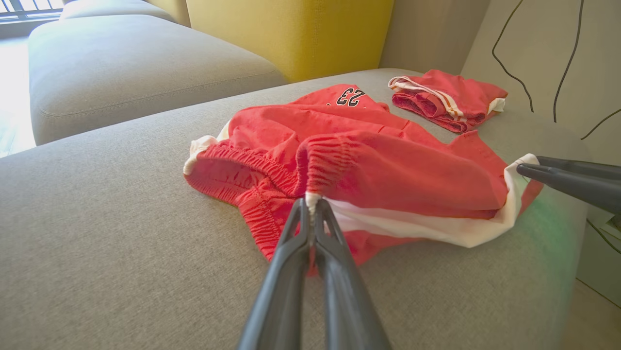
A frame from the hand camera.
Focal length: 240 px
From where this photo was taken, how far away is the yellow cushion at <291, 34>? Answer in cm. 64.4
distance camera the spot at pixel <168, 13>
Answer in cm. 132.0
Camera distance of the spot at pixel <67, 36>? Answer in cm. 73.9
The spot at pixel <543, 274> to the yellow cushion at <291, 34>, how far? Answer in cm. 68.6
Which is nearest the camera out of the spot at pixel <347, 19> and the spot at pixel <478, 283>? spot at pixel <478, 283>
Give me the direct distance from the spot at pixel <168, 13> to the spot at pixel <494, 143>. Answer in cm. 168.4
